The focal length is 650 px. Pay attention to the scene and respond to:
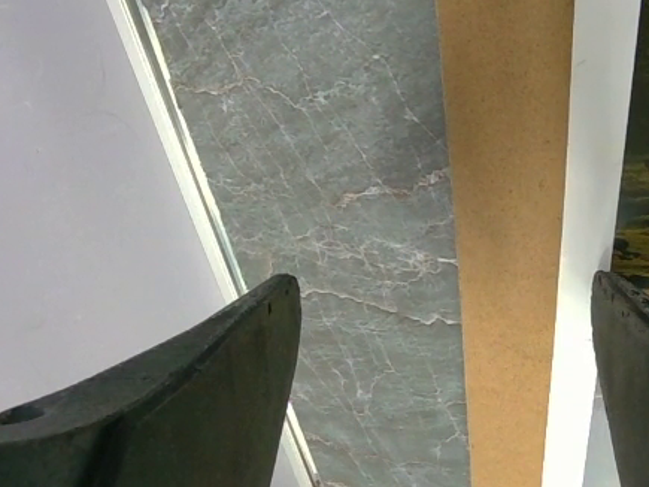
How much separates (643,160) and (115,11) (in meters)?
0.23

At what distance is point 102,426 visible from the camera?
74 millimetres

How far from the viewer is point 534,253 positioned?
15.1 cm

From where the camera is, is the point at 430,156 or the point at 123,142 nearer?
the point at 430,156

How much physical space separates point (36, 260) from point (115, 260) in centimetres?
3.3

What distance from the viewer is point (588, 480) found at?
18.0 centimetres

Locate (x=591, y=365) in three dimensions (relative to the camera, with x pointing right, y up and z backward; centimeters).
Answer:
(6.8, -3.2, -15.8)

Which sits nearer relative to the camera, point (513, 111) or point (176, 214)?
point (513, 111)

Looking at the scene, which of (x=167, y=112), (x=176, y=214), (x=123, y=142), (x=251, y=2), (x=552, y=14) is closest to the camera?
(x=552, y=14)

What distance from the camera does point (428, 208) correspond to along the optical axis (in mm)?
168

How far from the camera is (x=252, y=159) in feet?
0.67

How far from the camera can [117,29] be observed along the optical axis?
285mm

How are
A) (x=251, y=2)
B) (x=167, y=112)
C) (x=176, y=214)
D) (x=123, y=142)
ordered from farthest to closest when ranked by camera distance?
(x=176, y=214) → (x=123, y=142) → (x=167, y=112) → (x=251, y=2)

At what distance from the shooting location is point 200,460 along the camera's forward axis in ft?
0.32

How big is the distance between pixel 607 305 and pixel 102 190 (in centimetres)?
23.0

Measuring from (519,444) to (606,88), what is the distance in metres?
0.12

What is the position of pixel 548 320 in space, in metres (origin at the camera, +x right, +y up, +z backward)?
(0.057, -0.020, -0.159)

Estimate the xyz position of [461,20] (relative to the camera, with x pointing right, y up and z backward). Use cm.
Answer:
(2.9, 4.7, -13.2)

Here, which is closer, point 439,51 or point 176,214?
point 439,51

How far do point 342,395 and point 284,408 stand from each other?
4.15 inches

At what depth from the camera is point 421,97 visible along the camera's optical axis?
0.497ft

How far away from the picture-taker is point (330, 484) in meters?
0.29

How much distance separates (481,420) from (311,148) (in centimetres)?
9.7
